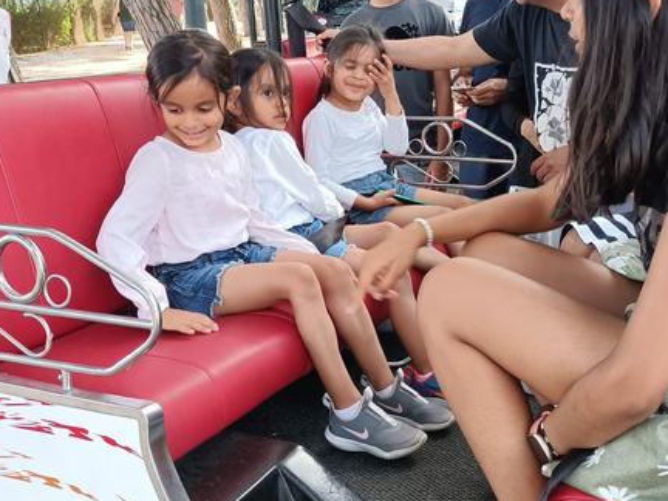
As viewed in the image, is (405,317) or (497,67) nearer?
(405,317)

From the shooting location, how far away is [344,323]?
255 cm

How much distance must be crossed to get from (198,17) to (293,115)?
8.96 ft

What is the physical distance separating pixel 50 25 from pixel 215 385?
23.1m

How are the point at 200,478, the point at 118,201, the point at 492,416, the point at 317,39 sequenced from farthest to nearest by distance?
1. the point at 317,39
2. the point at 118,201
3. the point at 200,478
4. the point at 492,416

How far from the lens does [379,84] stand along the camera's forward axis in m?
3.38

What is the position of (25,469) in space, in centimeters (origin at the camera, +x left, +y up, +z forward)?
(57, -41, 176)

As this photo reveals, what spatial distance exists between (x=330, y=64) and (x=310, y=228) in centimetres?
71

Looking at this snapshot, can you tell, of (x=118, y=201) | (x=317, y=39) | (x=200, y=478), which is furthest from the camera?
(x=317, y=39)

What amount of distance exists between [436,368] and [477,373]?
0.32 feet

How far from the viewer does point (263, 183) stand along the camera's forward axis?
9.90 ft

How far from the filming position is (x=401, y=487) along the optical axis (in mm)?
2222

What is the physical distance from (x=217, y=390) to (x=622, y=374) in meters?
1.01

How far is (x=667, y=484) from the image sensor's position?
4.71ft

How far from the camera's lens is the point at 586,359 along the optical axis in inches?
60.1

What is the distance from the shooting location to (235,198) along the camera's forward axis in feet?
8.91

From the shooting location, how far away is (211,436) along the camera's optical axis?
2.08 metres

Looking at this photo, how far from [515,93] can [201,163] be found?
138 cm

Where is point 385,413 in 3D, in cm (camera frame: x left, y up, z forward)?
(-14, -43, 242)

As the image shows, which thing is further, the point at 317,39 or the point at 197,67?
the point at 317,39

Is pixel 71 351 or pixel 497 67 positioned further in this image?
pixel 497 67

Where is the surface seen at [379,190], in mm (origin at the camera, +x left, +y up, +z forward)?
(-174, 226, 3461)

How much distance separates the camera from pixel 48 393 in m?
1.75
